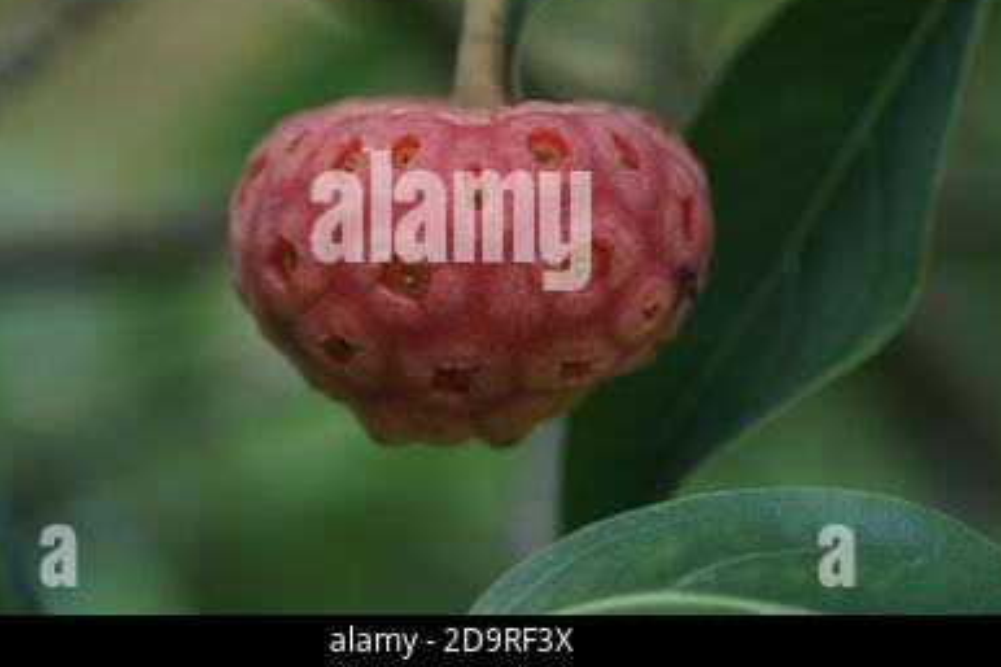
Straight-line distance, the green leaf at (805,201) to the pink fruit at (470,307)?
Approximately 4 cm
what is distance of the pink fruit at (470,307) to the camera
Approximately 21 cm
